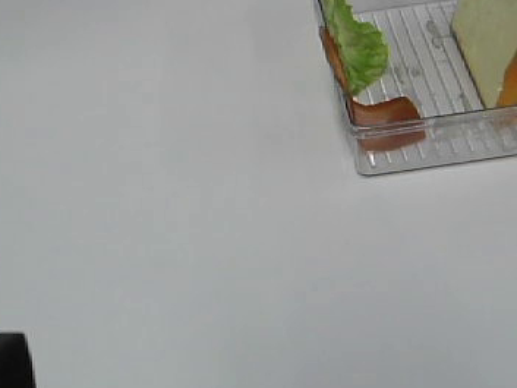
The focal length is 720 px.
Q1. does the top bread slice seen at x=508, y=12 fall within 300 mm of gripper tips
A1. no

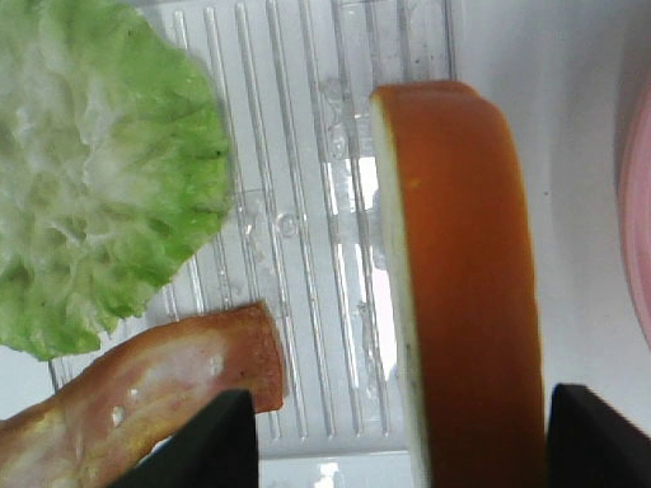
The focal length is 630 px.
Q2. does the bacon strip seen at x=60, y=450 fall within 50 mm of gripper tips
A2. no

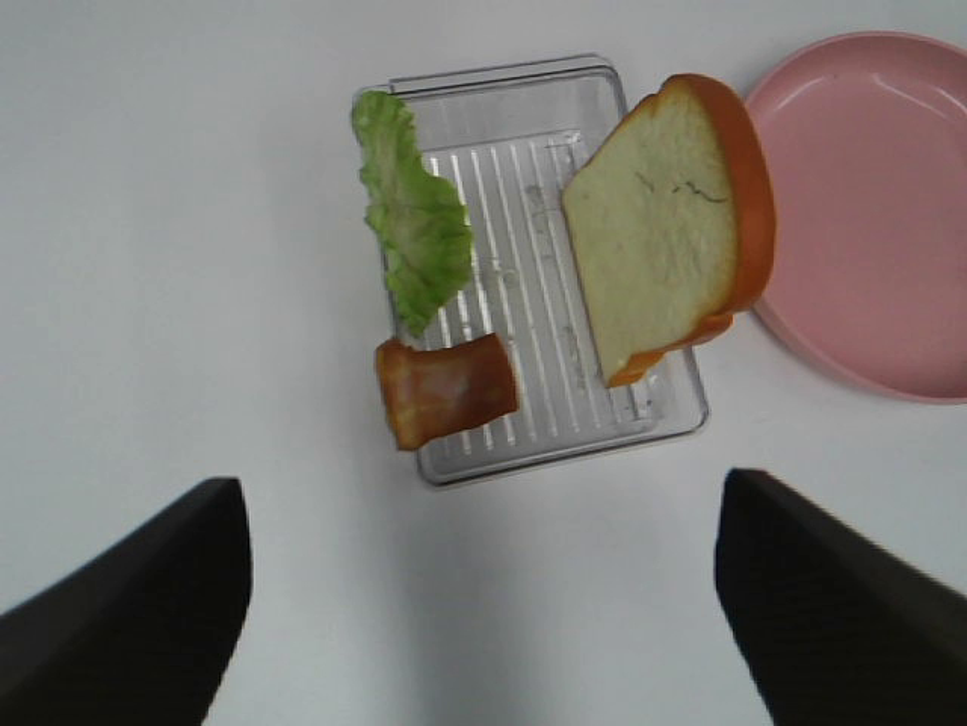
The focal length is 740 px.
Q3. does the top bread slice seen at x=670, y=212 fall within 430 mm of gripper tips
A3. yes

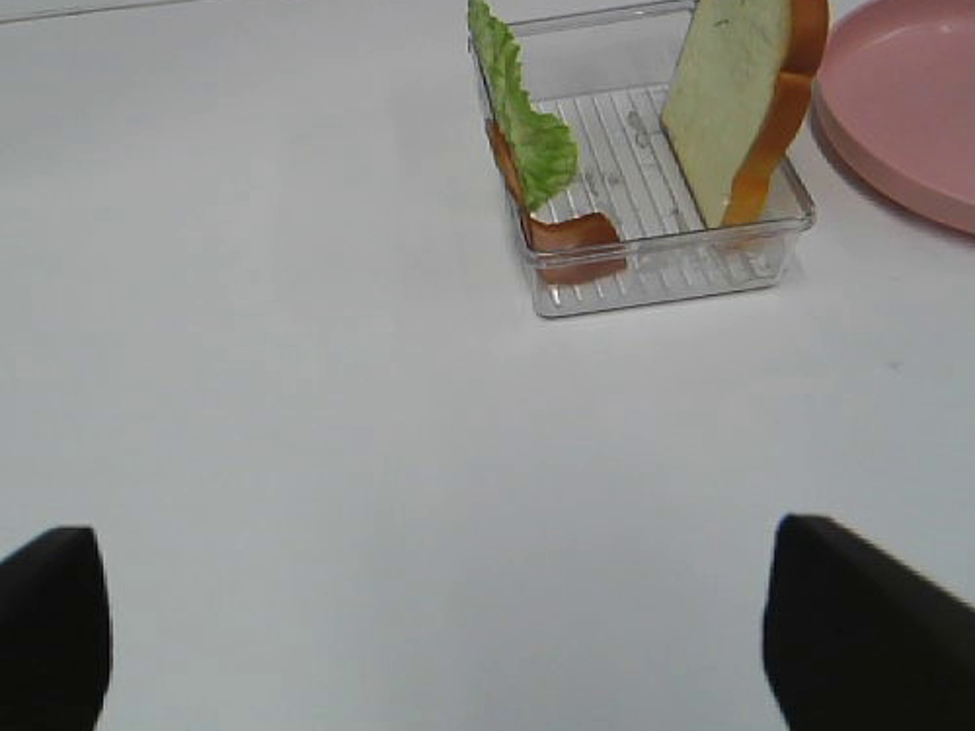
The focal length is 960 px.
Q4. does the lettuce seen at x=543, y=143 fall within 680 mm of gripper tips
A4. yes

